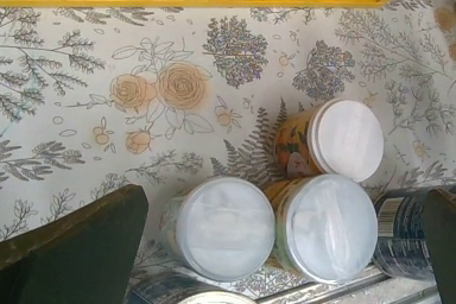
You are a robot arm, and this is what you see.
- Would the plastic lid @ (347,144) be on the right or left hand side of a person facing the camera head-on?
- Left.
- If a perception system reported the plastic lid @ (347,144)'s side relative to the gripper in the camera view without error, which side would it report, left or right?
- Right.
